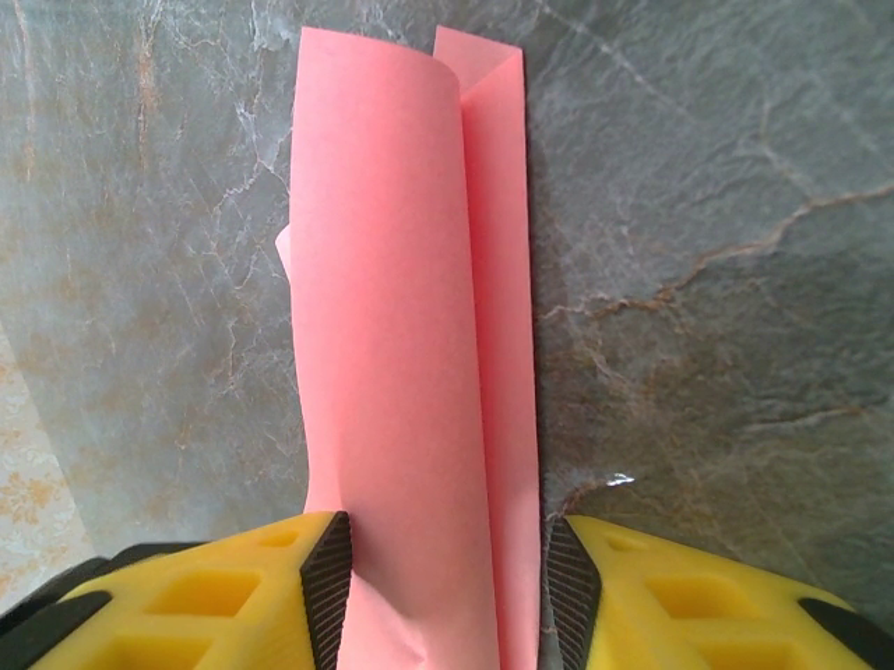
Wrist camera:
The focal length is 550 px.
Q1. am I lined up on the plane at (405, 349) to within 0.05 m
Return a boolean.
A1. True

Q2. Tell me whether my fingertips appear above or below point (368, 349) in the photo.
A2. Below

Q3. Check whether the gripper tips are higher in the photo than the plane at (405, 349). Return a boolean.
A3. False

